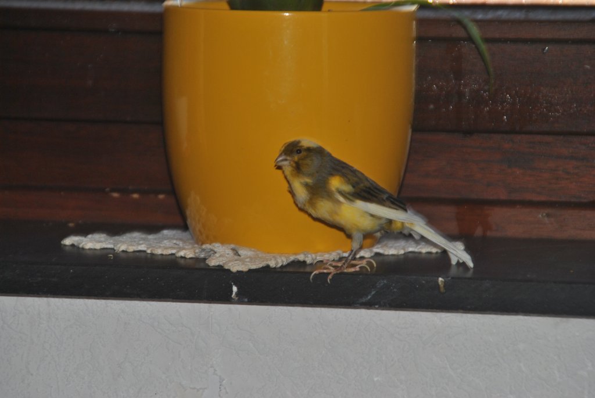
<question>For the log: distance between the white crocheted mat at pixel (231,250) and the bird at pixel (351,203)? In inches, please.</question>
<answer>3.2 inches</answer>
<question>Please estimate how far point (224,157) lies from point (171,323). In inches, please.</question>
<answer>4.2 inches</answer>
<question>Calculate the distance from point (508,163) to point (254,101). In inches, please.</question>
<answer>8.2 inches</answer>
